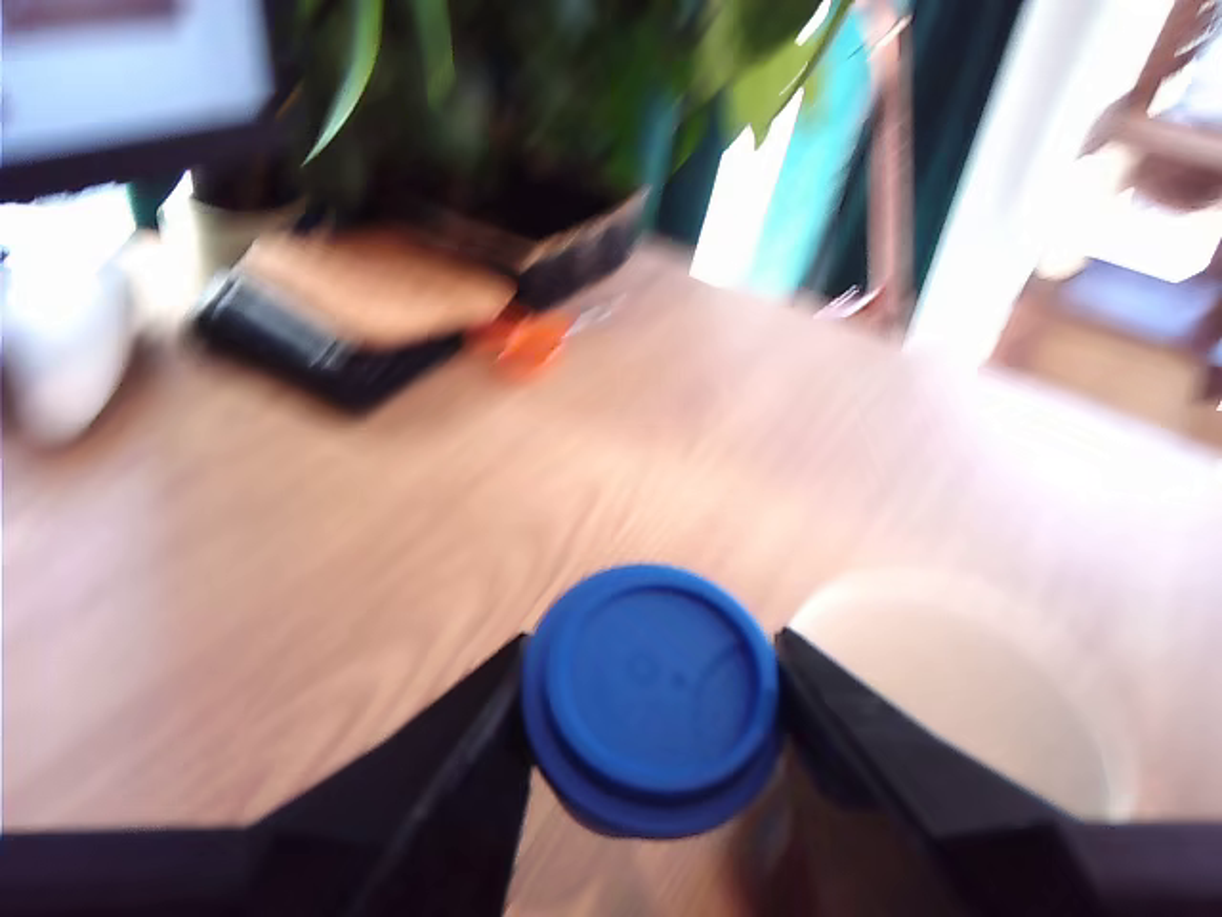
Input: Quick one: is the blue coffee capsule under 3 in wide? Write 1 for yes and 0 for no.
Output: 1
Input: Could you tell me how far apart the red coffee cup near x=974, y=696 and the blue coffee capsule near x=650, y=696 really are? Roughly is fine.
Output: 7 in
